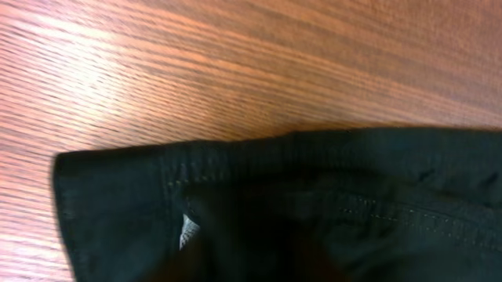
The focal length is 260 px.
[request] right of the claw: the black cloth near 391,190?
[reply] yes
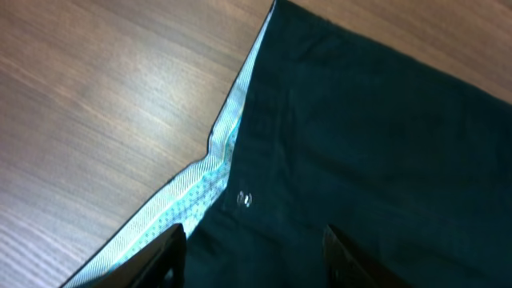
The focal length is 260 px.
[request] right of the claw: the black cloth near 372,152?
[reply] yes
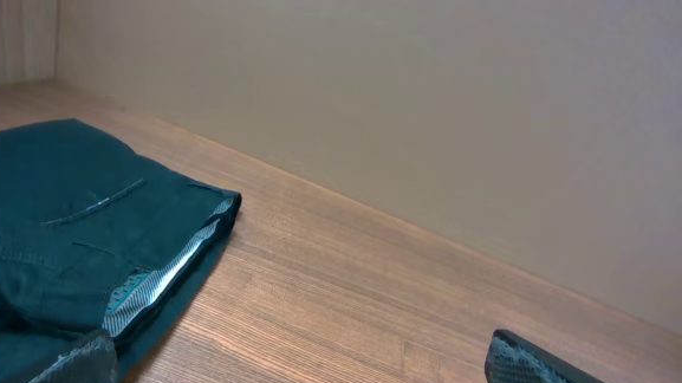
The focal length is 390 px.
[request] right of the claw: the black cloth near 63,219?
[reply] no
